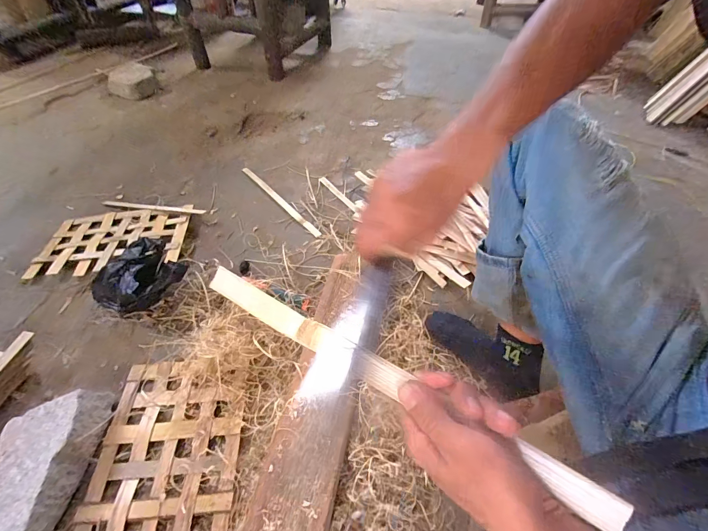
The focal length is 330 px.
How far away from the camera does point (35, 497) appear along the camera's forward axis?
1.504 ft

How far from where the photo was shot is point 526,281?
16.49 inches

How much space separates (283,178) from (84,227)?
555 millimetres

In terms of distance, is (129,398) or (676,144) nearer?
(129,398)

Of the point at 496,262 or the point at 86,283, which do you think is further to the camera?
the point at 86,283

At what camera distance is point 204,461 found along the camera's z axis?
531 millimetres

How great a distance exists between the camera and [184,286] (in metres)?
0.77

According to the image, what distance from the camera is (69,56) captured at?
1.81m

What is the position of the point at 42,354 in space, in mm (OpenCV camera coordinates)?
(-609, 174, 650)

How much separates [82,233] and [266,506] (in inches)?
32.70

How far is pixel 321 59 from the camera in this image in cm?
180.4

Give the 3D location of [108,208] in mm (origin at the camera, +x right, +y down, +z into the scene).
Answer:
(-703, -162, 951)

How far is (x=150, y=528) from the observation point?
484 mm

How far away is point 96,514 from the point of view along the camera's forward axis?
19.41 inches

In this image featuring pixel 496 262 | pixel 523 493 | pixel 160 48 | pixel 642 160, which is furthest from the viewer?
pixel 160 48

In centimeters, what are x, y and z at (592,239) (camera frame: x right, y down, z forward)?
(26.8, -2.9, 37.3)

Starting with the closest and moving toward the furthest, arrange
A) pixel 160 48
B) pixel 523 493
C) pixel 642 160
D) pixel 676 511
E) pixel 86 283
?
1. pixel 523 493
2. pixel 676 511
3. pixel 86 283
4. pixel 642 160
5. pixel 160 48

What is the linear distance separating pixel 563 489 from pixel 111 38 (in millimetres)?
2709

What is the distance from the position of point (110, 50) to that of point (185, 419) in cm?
230.5

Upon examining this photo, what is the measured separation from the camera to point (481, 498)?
20.3 centimetres

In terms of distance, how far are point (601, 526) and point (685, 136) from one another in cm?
150.6

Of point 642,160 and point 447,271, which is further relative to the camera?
point 642,160

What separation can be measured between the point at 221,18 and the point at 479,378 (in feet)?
6.15
